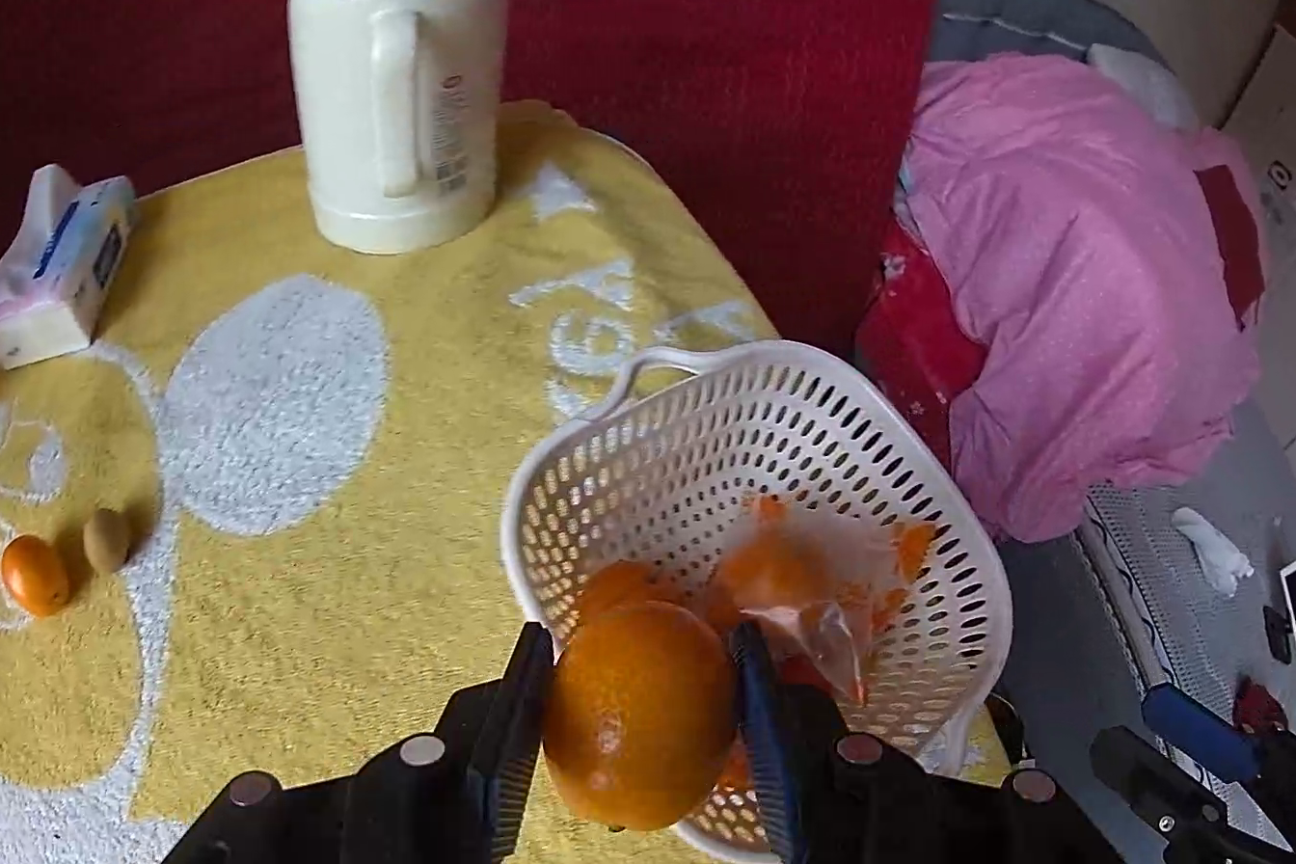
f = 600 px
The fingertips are 4.3 in off the work surface.
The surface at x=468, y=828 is 6.1 in above the work surface.
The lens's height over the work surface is 9.3 in.
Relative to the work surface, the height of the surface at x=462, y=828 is 6.0 in.
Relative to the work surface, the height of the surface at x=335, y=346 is 0.0 in.
